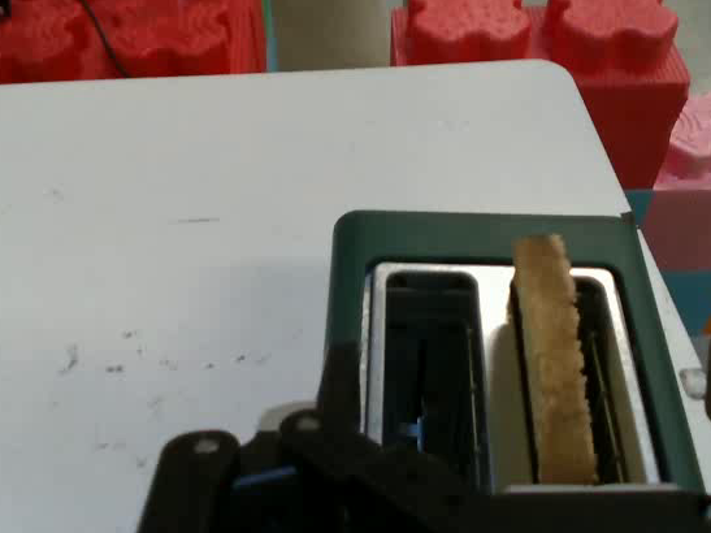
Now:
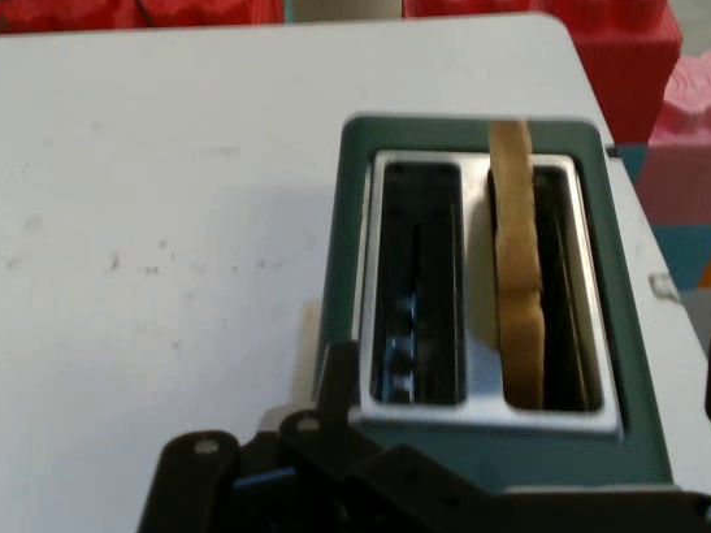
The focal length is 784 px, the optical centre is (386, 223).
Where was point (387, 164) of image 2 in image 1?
[390, 277]
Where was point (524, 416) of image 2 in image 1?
out of view
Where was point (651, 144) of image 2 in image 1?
[656, 190]
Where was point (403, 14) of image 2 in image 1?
[393, 55]
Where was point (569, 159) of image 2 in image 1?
[607, 272]
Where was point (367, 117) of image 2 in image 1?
[364, 214]
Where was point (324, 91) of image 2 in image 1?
[310, 149]
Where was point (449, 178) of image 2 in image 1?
[462, 291]
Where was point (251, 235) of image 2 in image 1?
[228, 322]
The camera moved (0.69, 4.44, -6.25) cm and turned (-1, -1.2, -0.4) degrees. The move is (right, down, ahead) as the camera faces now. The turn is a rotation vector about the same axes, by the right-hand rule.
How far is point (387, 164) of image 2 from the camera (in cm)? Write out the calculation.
In image 1: (390, 277)
Lens distortion: small
Corrected for the turn = (390, 277) rotated by (1, 1.2, 0.4) degrees = (406, 263)
Parallax in y = 263 - 164 = 99 px
Pixels from centre = 263 - 223 = 40 px
Depth = (focal length × move down - pixels from centre × move ahead) / parallax = (784 × 4.44 - 40 × (-6.25)) / 99 = (3480.96 - (-250)) / 99 = 3730.96 / 99 = 37.7 cm
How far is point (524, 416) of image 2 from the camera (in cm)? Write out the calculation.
In image 1: out of view, so can't triangulate
Estimated depth ≈ 27.8 cm
